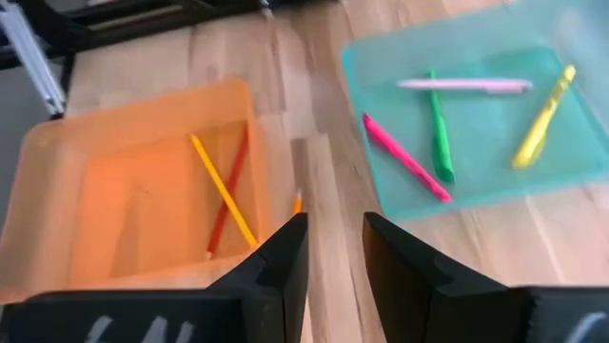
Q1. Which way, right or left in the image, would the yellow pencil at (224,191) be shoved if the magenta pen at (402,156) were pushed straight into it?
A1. left

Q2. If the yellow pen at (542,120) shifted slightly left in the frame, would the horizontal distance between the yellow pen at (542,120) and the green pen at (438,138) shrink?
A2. yes

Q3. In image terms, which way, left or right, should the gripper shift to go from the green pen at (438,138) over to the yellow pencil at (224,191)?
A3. left

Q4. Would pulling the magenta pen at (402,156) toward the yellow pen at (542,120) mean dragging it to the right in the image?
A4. yes

